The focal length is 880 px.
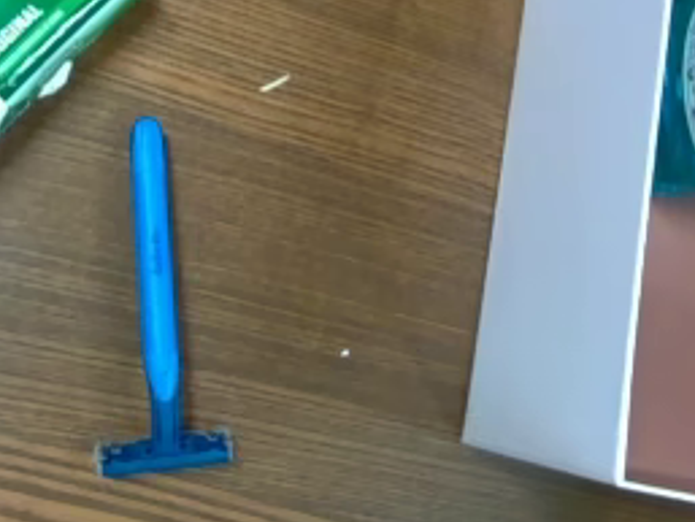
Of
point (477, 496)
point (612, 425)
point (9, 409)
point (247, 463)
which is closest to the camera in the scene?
point (612, 425)

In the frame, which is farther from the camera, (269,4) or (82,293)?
(269,4)

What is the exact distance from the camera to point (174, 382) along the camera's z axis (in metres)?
0.276

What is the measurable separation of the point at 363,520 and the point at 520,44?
0.615 feet

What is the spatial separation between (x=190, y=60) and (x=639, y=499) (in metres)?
0.234

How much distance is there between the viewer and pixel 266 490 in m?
0.297

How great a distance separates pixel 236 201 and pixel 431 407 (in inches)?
3.97

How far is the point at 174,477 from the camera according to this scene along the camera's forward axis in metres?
0.288

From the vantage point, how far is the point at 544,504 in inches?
12.95

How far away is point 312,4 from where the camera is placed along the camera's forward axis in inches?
12.48

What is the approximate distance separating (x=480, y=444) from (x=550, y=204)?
0.087m

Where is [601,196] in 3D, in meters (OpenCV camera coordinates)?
(0.076, -0.020, 0.263)

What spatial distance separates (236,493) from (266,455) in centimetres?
1.5

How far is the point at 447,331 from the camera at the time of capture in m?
0.322

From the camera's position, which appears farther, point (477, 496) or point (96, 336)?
point (477, 496)

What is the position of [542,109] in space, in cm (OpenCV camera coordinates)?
(6.9, -5.4, 31.1)

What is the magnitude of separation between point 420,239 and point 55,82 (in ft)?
0.452

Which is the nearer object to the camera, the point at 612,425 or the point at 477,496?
the point at 612,425

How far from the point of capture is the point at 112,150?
29.0 centimetres

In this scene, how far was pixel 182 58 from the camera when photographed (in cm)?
30.0

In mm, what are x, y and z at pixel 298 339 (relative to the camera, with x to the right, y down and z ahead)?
(-17, 27, 304)

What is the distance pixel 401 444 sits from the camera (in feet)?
1.028

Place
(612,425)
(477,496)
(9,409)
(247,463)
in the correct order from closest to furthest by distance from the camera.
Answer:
(612,425)
(9,409)
(247,463)
(477,496)
